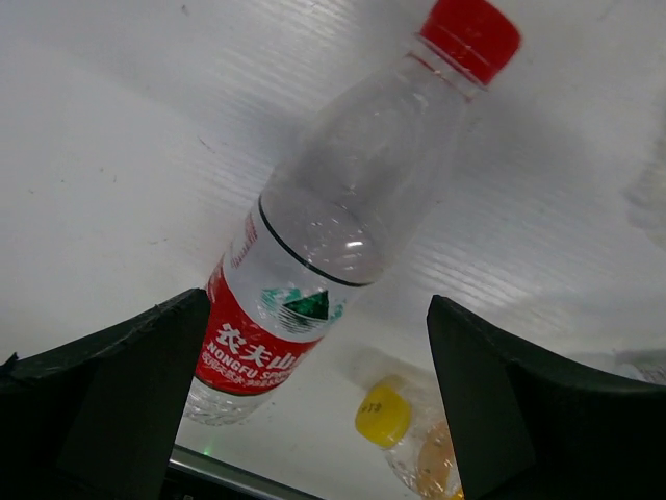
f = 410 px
distance from the surface at (150, 455) to the surface at (231, 452) is roughly 24.1 cm
The 3D distance between the surface at (581, 213) and the surface at (80, 41) comes to 24.4 cm.
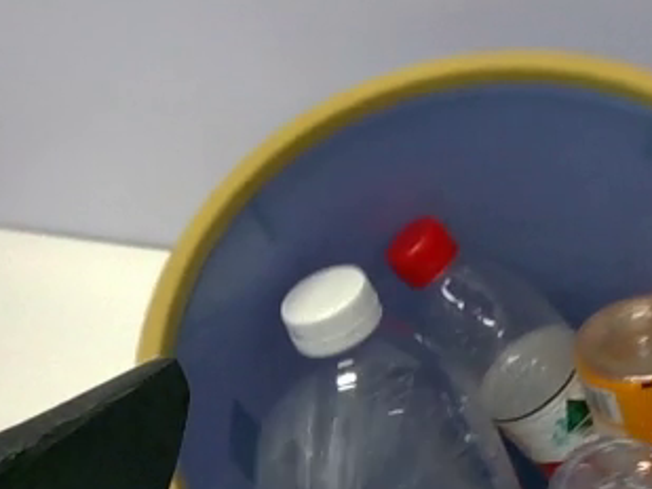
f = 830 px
distance from the surface at (587, 110) to the surface at (585, 184) is roughly 4.0 cm
The 3D distance between the surface at (602, 344) and the surface at (541, 146) comes to 9.2 cm.
